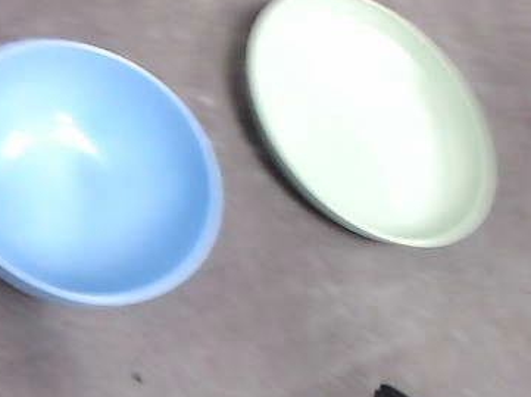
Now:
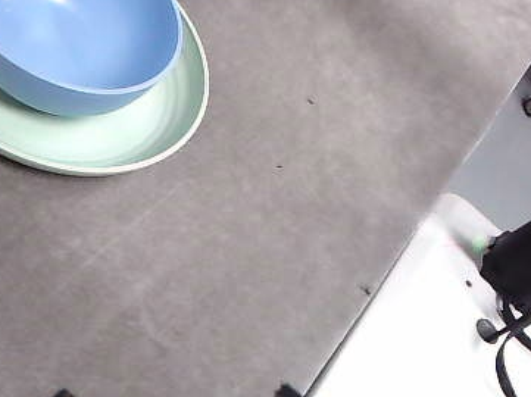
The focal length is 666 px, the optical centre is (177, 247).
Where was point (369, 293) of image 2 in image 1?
out of view
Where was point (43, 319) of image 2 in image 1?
[293, 345]
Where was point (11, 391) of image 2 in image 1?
[253, 395]
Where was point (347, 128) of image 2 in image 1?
out of view
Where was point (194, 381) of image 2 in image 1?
out of view
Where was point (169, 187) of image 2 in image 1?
[423, 273]
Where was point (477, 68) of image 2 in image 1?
out of view
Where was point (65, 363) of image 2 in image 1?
[300, 391]
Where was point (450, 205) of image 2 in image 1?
out of view
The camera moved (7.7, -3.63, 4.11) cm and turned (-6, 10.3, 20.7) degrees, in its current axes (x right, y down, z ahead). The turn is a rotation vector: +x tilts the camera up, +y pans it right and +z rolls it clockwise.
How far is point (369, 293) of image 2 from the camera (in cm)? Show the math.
Match in image 1: out of view, so can't triangulate
Depth by eye ≈ 46.1 cm
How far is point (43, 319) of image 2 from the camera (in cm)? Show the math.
Match in image 1: (293, 345)
Lens distortion: small
With the camera's turn undone = (293, 345) rotated by (6, -10.3, -20.7) degrees = (188, 250)
Disparity in x = 188 − 43 = 145 px
Pixels from centre = 188 − 177 = 11 px
Depth = (focal length × move right − pixels from centre × move ahead) ÷ disparity = (666 × 7.7 − 11 × 4.11) ÷ 145 = (5128.2 − 45.21) ÷ 145 = 5082.99 ÷ 145 = 35.1 cm
